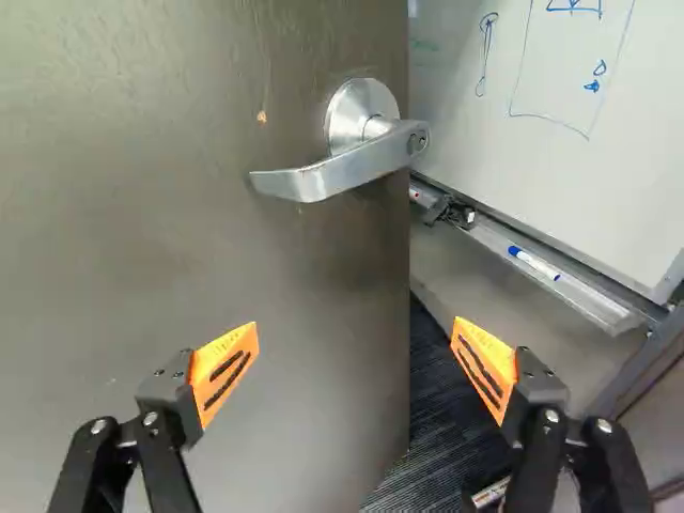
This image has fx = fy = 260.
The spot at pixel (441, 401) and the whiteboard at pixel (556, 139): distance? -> The spot at pixel (441, 401) and the whiteboard at pixel (556, 139) are 36.1 in apart.
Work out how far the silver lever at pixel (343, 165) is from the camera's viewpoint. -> Along the camera's viewing axis, the silver lever at pixel (343, 165) is 6.4 in out.
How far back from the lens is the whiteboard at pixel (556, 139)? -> Along the camera's viewing axis, the whiteboard at pixel (556, 139) is 18.3 in out.
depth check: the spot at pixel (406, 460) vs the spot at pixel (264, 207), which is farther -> As for the spot at pixel (406, 460) and the spot at pixel (264, 207), the farther away is the spot at pixel (406, 460).
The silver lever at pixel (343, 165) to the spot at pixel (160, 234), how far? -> The actual distance between the silver lever at pixel (343, 165) and the spot at pixel (160, 234) is close to 5.0 in.
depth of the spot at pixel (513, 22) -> The camera is separated from the spot at pixel (513, 22) by 18.2 in.
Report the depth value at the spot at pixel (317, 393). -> In camera coordinates, the spot at pixel (317, 393) has a depth of 14.3 in.
